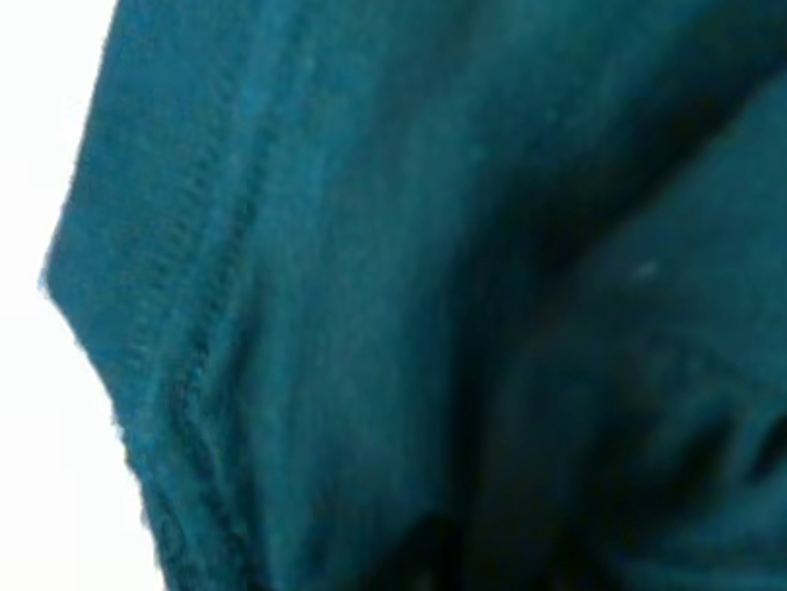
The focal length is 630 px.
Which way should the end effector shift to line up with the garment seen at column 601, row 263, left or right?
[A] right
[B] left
A
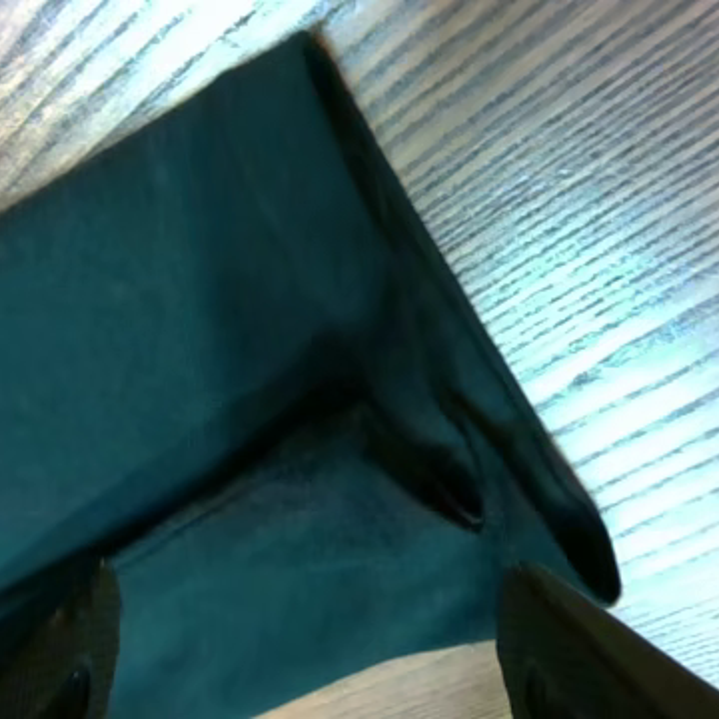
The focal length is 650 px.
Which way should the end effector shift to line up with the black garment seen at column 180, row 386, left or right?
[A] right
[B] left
B
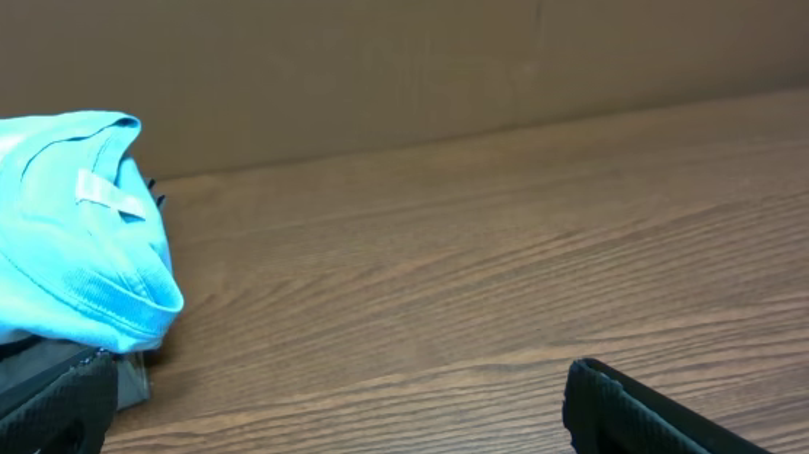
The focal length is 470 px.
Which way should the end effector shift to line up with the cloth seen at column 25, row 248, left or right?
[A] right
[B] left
B
